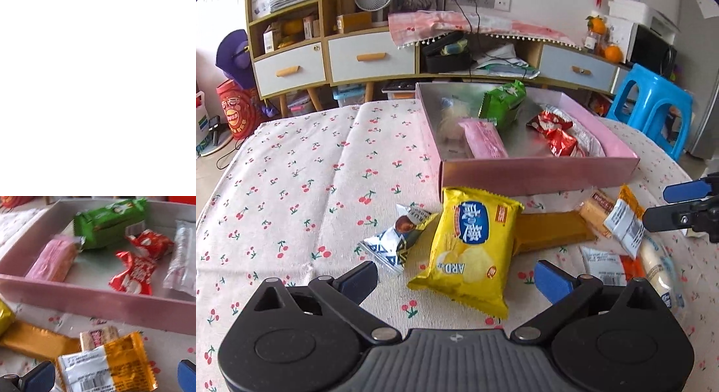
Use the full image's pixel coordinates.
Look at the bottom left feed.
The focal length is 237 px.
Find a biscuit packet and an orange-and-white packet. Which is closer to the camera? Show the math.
Biscuit packet: pixel (99, 337), depth ≈ 21.0 cm
Orange-and-white packet: pixel (107, 373), depth ≈ 17.7 cm
Comparison: 17.7 < 21.0
Closer: orange-and-white packet
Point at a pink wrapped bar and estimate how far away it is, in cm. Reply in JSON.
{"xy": [53, 261], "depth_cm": 27.3}
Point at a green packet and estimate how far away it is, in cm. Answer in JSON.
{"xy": [110, 224], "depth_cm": 29.2}
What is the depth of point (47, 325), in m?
0.250
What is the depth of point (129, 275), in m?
0.238
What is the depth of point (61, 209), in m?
0.367
